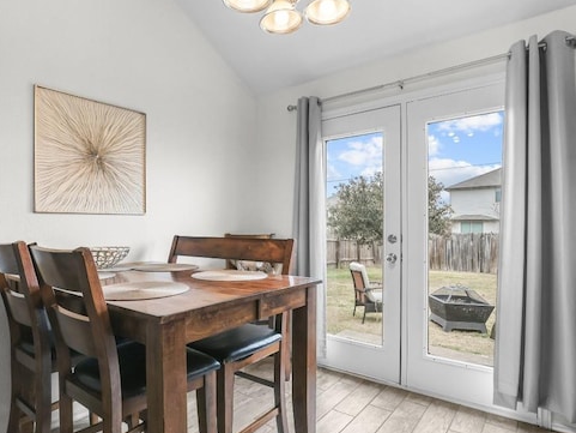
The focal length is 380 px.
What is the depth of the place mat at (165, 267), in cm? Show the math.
Edge pixels: (131, 267), (198, 267)
Actual span ~ 37.5 cm
Span in the image = 198 - 131 = 67 px
Depth = focal length * actual span / span in the image = 380 * 37.5 / 67 = 212.7 cm
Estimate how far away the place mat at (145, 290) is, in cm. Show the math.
Edge pixels: (102, 292), (189, 289)
Actual span ~ 31.4 cm
Span in the image = sqrt((189 - 102)**2 + (292 - 289)**2) = 87 px
Depth = focal length * actual span / span in the image = 380 * 31.4 / 87 = 137.1 cm
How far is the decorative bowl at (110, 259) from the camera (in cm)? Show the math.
Edge pixels: (91, 253), (130, 250)
Actual span ~ 21.0 cm
Span in the image = sqrt((130 - 91)**2 + (253 - 250)**2) = 39 px
Depth = focal length * actual span / span in the image = 380 * 21.0 / 39 = 204.6 cm
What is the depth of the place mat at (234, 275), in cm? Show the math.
Edge pixels: (191, 275), (268, 275)
Actual span ~ 35.8 cm
Span in the image = 268 - 191 = 77 px
Depth = focal length * actual span / span in the image = 380 * 35.8 / 77 = 176.7 cm
